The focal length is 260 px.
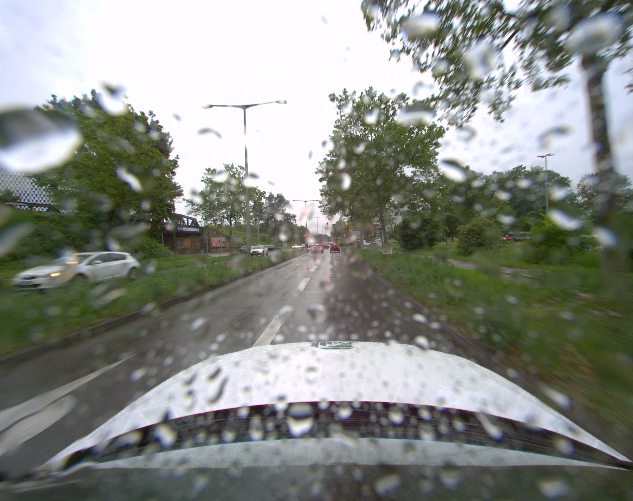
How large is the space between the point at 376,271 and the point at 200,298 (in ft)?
24.9

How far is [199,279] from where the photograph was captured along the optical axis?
8.34 meters

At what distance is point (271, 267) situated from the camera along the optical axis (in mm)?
17519

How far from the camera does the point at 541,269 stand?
275 inches

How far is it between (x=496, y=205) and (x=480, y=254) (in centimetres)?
1380

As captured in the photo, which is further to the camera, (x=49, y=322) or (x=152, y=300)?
(x=152, y=300)

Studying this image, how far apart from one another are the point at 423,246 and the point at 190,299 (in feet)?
103

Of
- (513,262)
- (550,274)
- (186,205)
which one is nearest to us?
(550,274)

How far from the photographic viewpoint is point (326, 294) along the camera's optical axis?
305 inches

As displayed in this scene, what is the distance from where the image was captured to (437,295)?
5.27 m

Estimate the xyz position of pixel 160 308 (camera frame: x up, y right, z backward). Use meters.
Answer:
(-1.37, -3.73, -6.49)

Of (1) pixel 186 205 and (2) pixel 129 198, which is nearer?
(2) pixel 129 198

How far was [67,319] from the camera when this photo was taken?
15.0 ft

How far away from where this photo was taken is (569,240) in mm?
12207

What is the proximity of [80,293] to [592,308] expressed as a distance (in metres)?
8.81

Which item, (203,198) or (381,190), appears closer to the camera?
(381,190)

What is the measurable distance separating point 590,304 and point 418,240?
3096 centimetres

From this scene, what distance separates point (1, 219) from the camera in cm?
2626

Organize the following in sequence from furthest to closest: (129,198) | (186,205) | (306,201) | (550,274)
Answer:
(306,201)
(186,205)
(129,198)
(550,274)

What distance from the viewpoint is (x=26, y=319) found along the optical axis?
4269 mm

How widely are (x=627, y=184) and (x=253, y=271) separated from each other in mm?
106609

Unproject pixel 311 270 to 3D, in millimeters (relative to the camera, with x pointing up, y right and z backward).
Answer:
(-1116, -223, -14823)

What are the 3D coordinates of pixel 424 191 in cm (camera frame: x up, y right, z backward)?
(356, 656, -1538)
